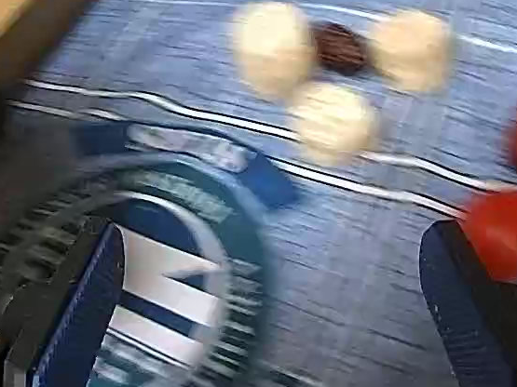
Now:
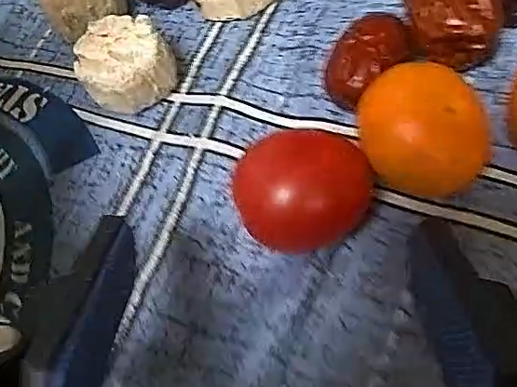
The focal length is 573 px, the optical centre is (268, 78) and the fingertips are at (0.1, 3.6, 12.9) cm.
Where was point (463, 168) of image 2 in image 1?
out of view
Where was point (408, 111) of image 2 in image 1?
out of view
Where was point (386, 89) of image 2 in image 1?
out of view
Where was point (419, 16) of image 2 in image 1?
out of view
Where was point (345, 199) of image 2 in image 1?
out of view
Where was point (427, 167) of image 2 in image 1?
out of view
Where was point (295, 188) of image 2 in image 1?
[505, 235]
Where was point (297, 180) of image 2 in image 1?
[505, 228]
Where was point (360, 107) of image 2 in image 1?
out of view
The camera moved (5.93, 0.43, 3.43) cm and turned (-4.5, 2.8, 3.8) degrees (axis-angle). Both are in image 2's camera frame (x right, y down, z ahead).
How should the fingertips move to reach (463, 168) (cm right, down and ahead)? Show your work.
In image 1: out of view, so can't triangulate
Estimated depth: about 12.5 cm
Right of the camera: about 4.5 cm
Down from the camera: about 2.1 cm
From the fingertips = (right, down, depth) - fingertips = (4.5, 2.1, 12.5) - (0.1, 3.6, 12.9) = (4.4, -1.5, -0.4) cm
If I closed now, would that point be between the fingertips? maybe
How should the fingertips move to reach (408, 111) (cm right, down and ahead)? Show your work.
In image 1: out of view, so can't triangulate
Estimated depth: about 12.8 cm
Right of the camera = (x - centre x) * depth / focal length = (408 - 268) * 12.8 / 573 = 3.1 cm
Down from the camera = (y - centre y) * depth / focal length = (111 - 78) * 12.8 / 573 = 0.7 cm
From the fingertips = (right, down, depth) - fingertips = (3.1, 0.7, 12.8) - (0.1, 3.6, 12.9) = (3.0, -2.9, -0.1) cm
If I closed now, would that point be between the fingertips? no
